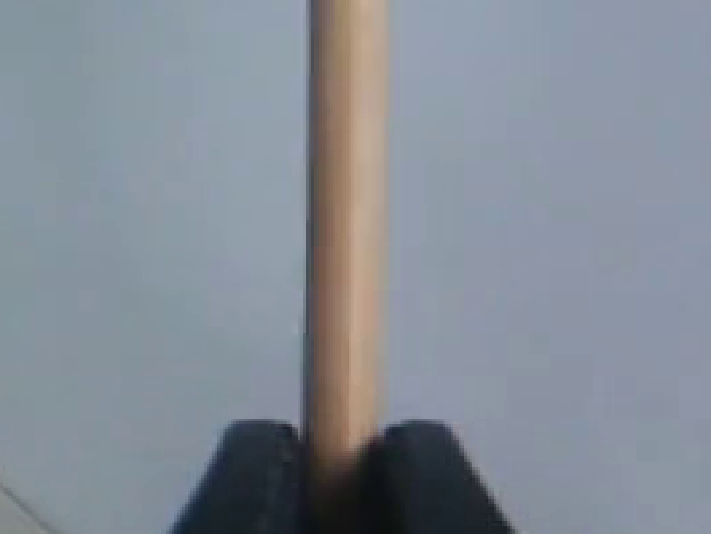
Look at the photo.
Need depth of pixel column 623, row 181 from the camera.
42.1 centimeters
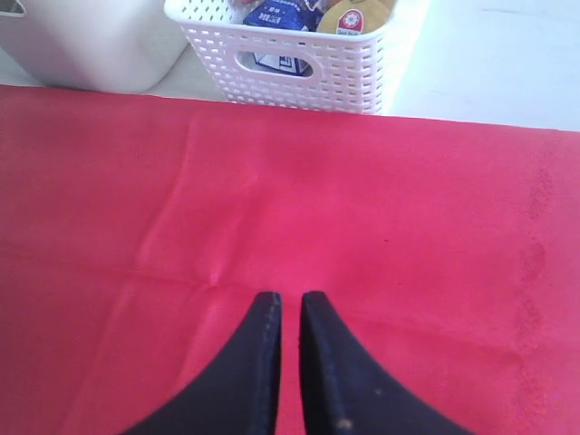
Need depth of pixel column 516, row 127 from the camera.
28.4 centimeters
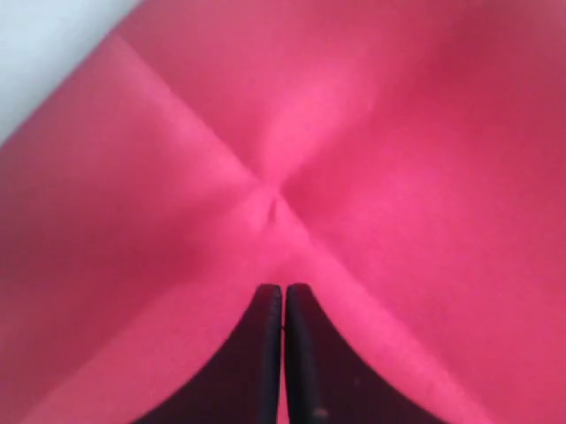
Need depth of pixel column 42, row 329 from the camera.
17.9 centimeters
